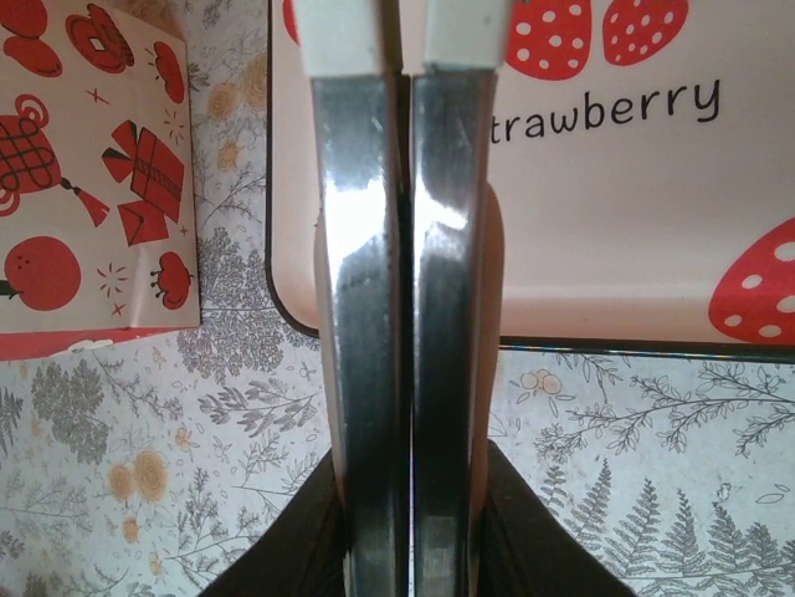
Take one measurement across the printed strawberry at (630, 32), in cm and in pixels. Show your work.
Real size: about 3.0 cm
Endpoints: (603, 32), (678, 32)
Size in pixels = 678 - 603 = 75 px
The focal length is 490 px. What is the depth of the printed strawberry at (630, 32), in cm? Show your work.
Depth = focal length * real size / size in pixels = 490 * 3.0 / 75 = 19.6 cm
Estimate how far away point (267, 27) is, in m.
0.313
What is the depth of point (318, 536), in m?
0.060
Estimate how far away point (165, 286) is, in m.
0.315
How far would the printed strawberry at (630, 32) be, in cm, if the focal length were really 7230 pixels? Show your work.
Depth = focal length * real size / size in pixels = 7230 * 3.0 / 75 = 289.2 cm
